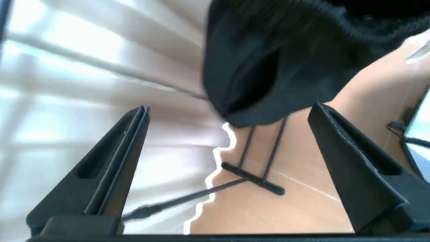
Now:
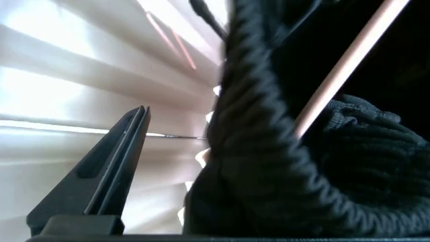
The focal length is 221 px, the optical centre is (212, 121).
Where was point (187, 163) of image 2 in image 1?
[215, 129]
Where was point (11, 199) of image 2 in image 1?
[65, 134]
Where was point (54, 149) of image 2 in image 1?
[97, 95]
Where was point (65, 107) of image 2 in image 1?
[106, 57]
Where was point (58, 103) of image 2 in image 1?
[101, 53]
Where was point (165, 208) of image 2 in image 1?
[193, 169]
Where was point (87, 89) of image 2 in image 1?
[124, 42]
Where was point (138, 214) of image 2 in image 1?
[168, 170]
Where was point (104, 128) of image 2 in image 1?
[139, 82]
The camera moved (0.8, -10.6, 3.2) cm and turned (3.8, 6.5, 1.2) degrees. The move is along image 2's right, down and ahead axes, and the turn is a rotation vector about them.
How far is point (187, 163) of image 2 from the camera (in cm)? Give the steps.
In image 1: (215, 129)
Lens distortion: small
Corrected for the turn = (215, 129) rotated by (-3.8, -6.5, -1.2) degrees = (190, 144)
Disparity in y = 144 - 163 = -19 px
Pixels from centre = 144 - 121 = 23 px
Depth = (focal length * move down - pixels from centre * move ahead) / disparity = (221 * (-10.6) - 23 * 3.2) / (-19) = (-2342.6 - 73.6) / (-19) = -2416.2 / (-19) = 127.2 cm
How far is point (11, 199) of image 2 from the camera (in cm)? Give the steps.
In image 1: (65, 134)
Lens distortion: small
Corrected for the turn = (65, 134) rotated by (-3.8, -6.5, -1.2) degrees = (25, 154)
Disparity in y = 154 - 199 = -45 px
Pixels from centre = 154 - 121 = 33 px
Depth = (focal length * move down - pixels from centre * move ahead) / disparity = (221 * (-10.6) - 33 * 3.2) / (-45) = (-2342.6 - 105.6) / (-45) = -2448.2 / (-45) = 54.4 cm
